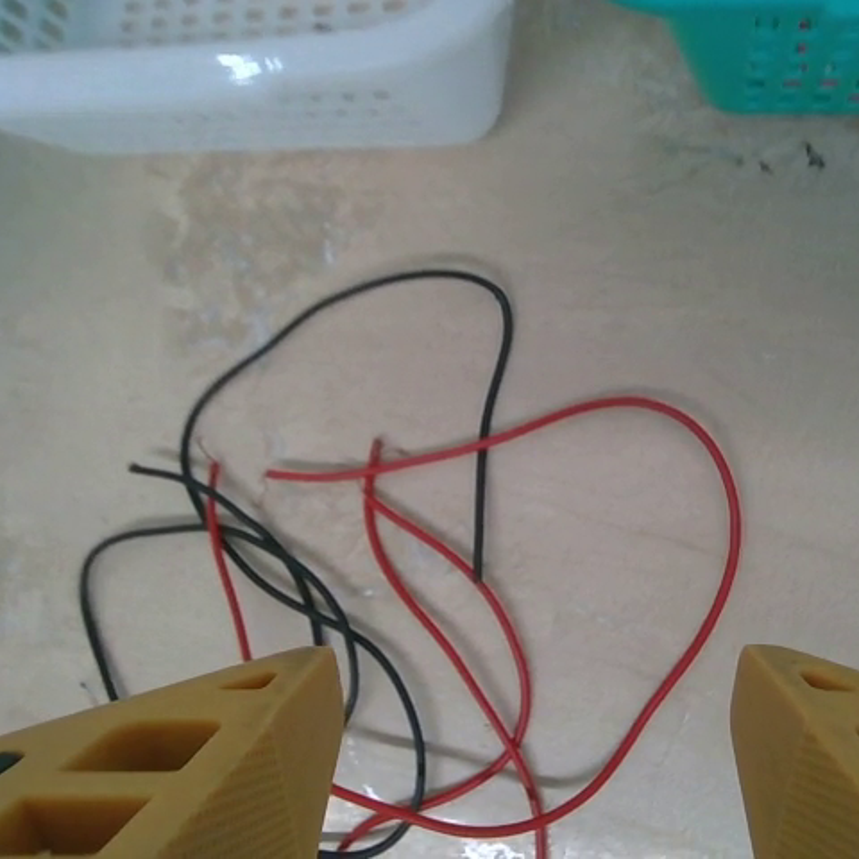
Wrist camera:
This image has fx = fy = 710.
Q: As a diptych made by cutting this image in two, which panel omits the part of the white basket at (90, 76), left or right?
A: right
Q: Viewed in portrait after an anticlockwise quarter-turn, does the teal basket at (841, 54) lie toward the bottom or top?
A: top
